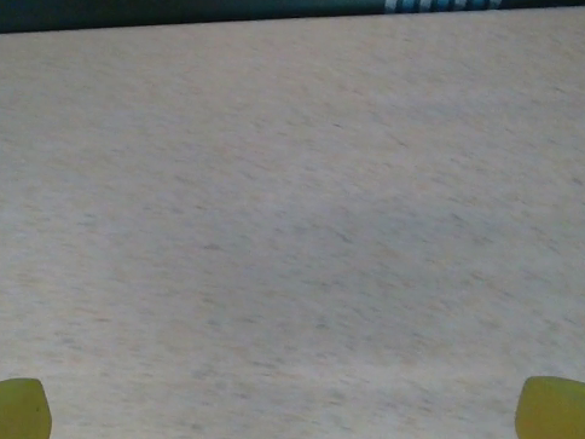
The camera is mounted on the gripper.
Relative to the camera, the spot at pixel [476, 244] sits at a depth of 0.35 m.
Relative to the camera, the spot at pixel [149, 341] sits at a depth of 0.32 m.
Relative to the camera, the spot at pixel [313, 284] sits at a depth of 0.33 m.
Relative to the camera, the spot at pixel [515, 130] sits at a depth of 0.41 m.
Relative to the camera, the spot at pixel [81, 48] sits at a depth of 0.50 m.
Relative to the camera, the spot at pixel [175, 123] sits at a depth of 0.43 m.
